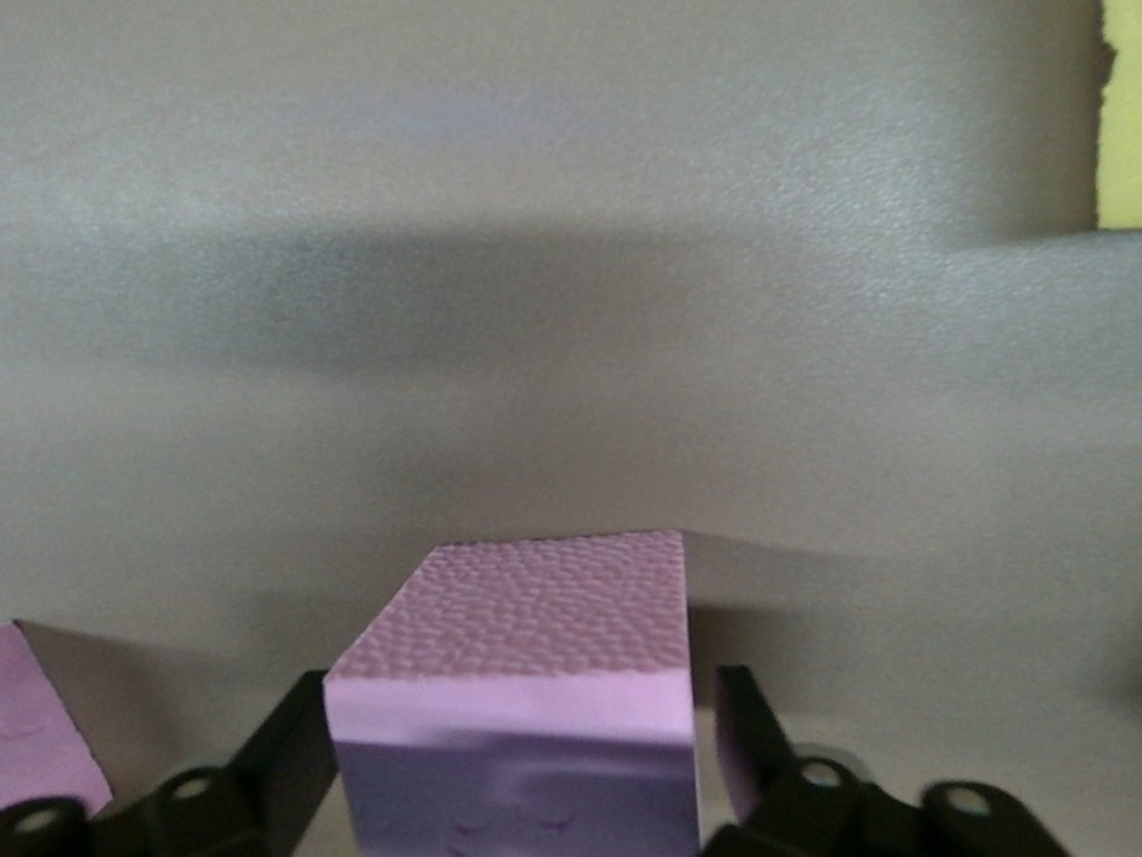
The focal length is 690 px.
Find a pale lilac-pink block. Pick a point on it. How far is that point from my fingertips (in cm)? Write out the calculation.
Where the fingertips would meet: at (529, 682), depth ≈ 16.4 cm
Pale lilac-pink block: at (509, 709), depth ≈ 11.2 cm
Ahead = object depth - fingertip depth = 11.2 - 16.4 = -5.2 cm
Right of the fingertips ≈ 0.0 cm
Down from the fingertips ≈ -1.4 cm
Total distance = sqrt(ahead^2 + right^2 + down^2) = sqrt((-5.2)^2 + 0.0^2 + (-1.4)^2) = 5.4 cm
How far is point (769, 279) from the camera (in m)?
0.143
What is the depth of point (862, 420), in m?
0.147
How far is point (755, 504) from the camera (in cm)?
15.5
